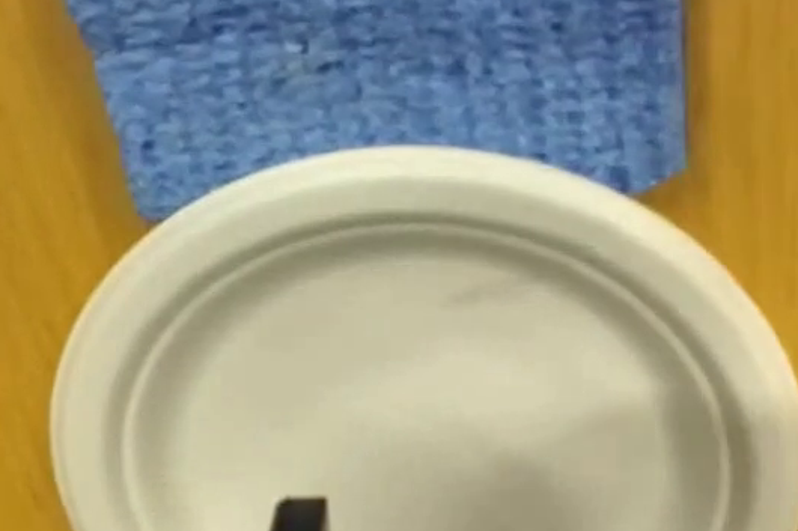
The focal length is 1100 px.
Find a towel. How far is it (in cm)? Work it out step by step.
Pixel: (321, 17)
Endpoints: (90, 49), (681, 30)
Size in the image = sqrt((681 - 90)^2 + (49 - 30)^2) = 591 px
Real size: about 11.0 cm
Distance from the camera = focal length * real size / size in the image = 1100 * 11.0 / 591 = 20.5 cm
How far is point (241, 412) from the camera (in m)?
0.267
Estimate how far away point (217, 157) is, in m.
0.220
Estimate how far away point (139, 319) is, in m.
0.240
